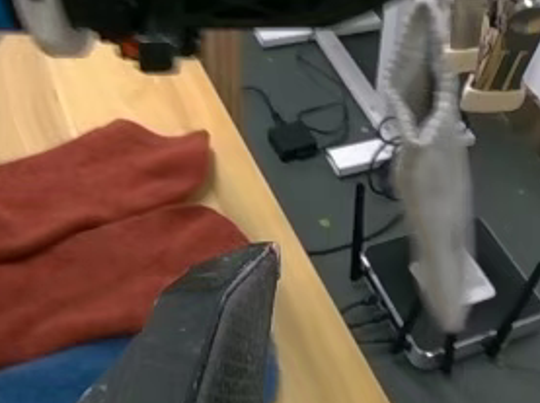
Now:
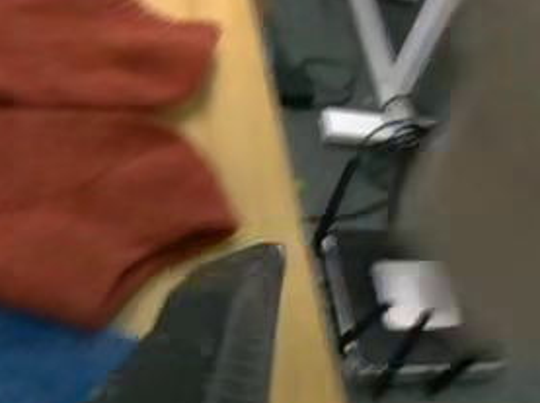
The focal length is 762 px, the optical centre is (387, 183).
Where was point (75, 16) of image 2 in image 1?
[116, 156]
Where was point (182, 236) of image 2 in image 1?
hidden
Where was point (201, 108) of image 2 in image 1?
[213, 187]
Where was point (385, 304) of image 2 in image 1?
[422, 296]
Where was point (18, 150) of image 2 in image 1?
[114, 248]
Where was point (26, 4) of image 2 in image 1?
[85, 160]
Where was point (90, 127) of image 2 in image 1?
[150, 221]
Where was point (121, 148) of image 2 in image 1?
[173, 227]
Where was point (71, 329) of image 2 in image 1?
hidden
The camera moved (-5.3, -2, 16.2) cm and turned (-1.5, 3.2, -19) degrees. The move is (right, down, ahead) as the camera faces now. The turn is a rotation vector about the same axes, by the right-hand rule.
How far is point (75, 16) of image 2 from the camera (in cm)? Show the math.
Same point in image 1: (116, 156)
Lens distortion: small
Corrected for the turn = (116, 156) rotated by (1.5, -3.2, 19) degrees = (95, 40)
Parallax in y = 40 - 16 = 24 px
Pixels from centre = 40 - 183 = -143 px
Depth = (focal length × move down - pixels from centre × move ahead) / parallax = (762 × (-2) - (-143) × 16.2) / 24 = (-1524 - (-2316.6)) / 24 = 792.6 / 24 = 33.0 cm
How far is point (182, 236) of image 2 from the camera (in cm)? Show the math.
Same point in image 1: hidden, so can't triangulate
Depth by eye ≈ 27.4 cm
